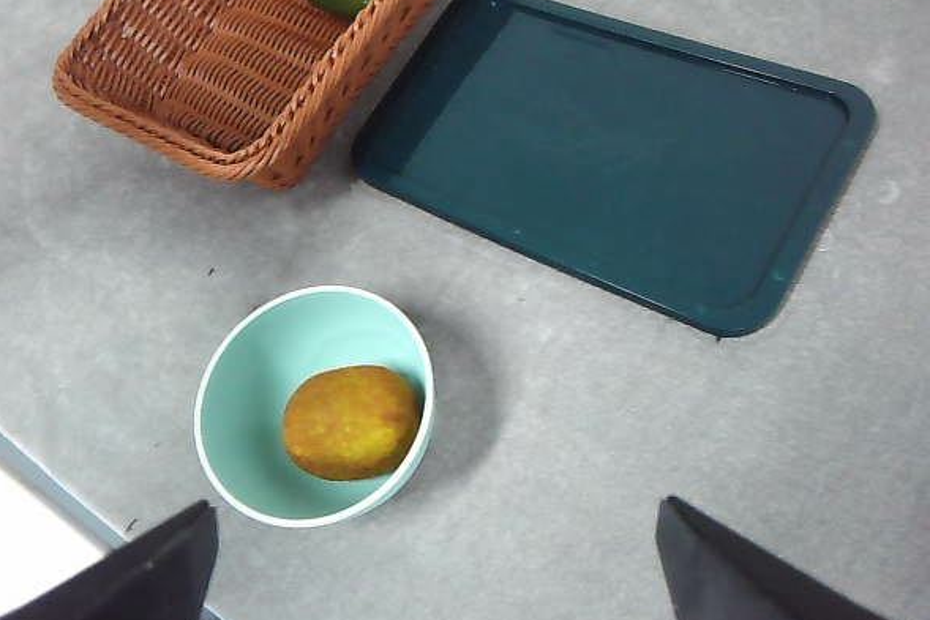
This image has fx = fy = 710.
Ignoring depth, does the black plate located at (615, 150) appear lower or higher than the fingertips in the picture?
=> higher
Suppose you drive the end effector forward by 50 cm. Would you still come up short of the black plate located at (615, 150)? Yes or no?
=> no
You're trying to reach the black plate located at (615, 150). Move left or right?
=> right
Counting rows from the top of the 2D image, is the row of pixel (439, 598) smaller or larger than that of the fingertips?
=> larger
